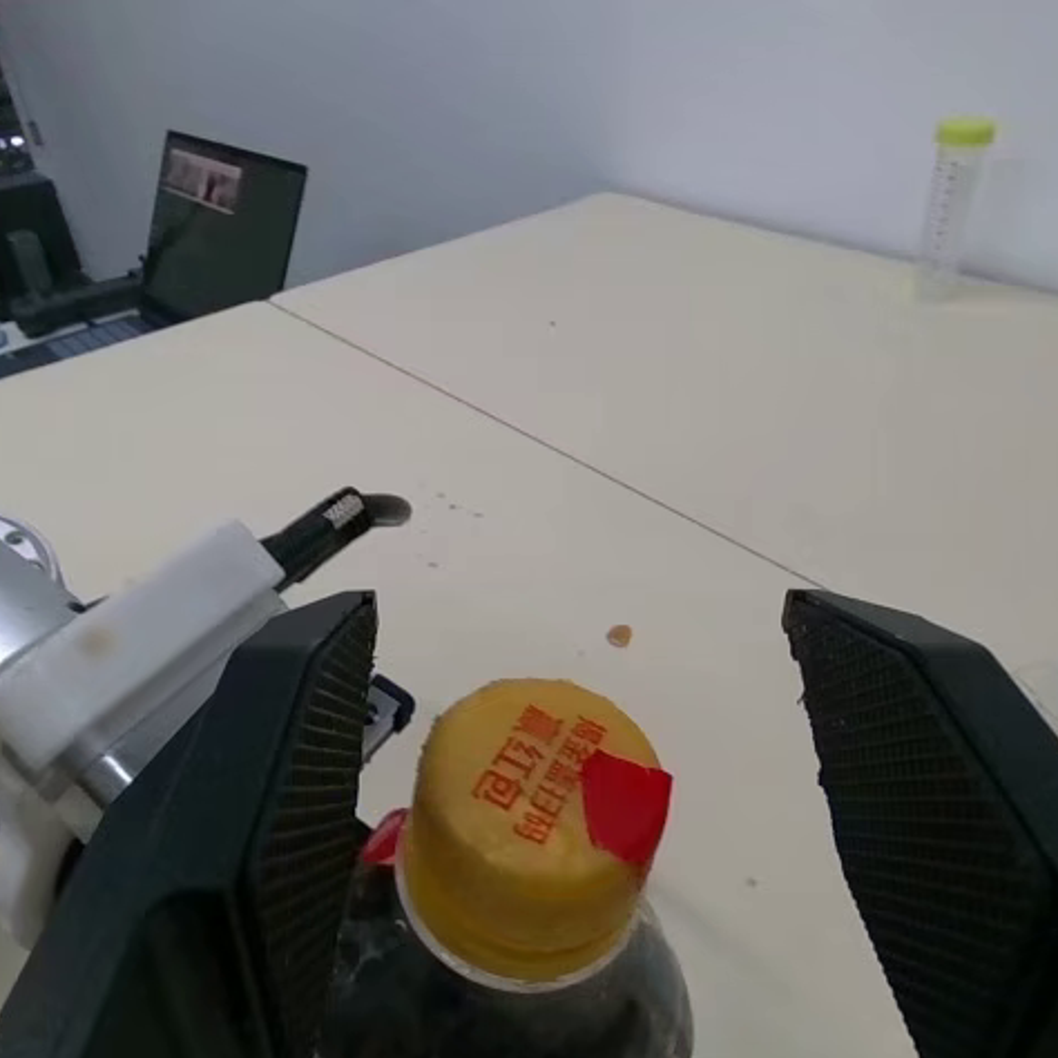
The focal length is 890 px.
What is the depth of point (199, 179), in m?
1.001
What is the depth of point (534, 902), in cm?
8.7
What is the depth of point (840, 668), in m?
0.090
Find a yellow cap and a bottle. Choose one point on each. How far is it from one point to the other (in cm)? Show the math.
Yellow cap: pixel (514, 891), depth ~ 8.7 cm
Bottle: pixel (505, 947), depth ~ 9.1 cm
Offset in the image plane ~ 0.8 cm
Depth offset = 9.1 - 8.7 = 0.4 cm
Straight-line distance = sqrt(offset in the image plane**2 + depth offset**2) = sqrt(0.8**2 + 0.4**2) = 0.9 cm
